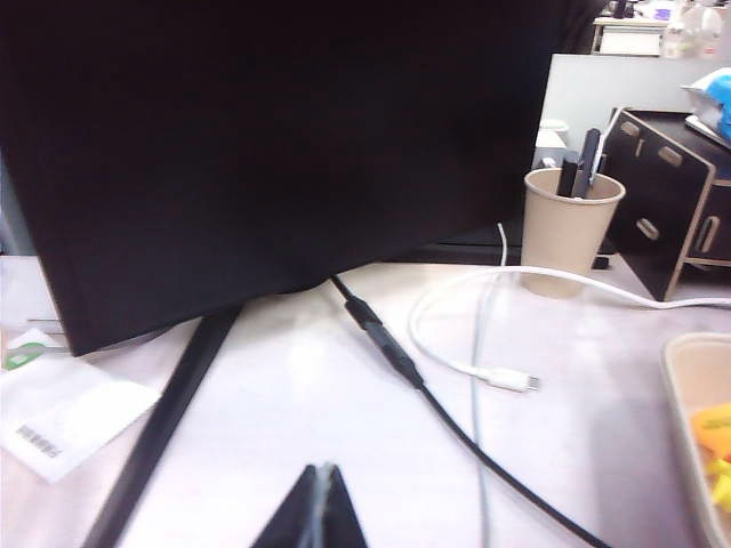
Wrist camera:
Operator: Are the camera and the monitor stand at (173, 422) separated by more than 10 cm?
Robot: Yes
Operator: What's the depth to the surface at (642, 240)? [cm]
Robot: Roughly 46.7 cm
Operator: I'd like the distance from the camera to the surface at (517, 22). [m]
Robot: Roughly 0.355 m
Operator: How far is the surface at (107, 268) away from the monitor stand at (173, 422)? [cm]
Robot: Roughly 9.8 cm
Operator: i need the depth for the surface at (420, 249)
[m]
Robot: Roughly 0.490 m
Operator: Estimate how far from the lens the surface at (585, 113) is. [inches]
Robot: Roughly 23.1 in
